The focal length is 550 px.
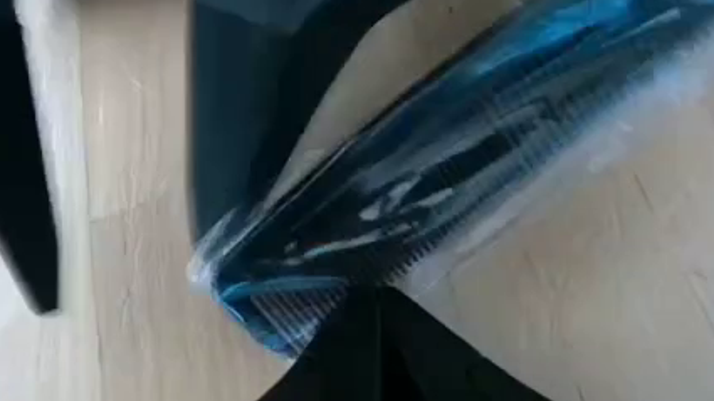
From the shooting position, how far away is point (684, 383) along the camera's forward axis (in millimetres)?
88

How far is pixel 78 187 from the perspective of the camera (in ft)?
0.417

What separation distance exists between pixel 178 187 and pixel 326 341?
6.2cm

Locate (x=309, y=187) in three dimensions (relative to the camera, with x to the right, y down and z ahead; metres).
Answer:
(-0.009, -0.003, 0.105)

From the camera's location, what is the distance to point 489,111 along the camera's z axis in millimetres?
108

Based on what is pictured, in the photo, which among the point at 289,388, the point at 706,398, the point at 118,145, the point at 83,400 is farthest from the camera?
the point at 118,145

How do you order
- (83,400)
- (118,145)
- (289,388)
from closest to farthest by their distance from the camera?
1. (289,388)
2. (83,400)
3. (118,145)

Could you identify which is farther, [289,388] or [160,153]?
[160,153]

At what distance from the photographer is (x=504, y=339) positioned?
9.5 cm

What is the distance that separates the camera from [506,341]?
95 millimetres

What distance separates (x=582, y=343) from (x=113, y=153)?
10.9cm

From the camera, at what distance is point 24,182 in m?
0.084

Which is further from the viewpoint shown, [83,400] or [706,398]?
[83,400]

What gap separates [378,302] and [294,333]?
1.8 cm

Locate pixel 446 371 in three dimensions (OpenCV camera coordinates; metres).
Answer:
(0.011, 0.022, 0.071)

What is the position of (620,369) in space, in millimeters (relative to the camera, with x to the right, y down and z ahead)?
(43, 28, 90)

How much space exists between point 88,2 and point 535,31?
0.390ft

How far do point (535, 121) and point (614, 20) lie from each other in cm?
2.5

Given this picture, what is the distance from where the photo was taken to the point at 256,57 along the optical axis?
0.293 feet

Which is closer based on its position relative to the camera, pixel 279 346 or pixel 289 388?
pixel 289 388

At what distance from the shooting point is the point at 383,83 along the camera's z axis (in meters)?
0.125

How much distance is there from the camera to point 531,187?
0.354 ft

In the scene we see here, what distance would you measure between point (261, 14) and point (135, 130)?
0.059 m
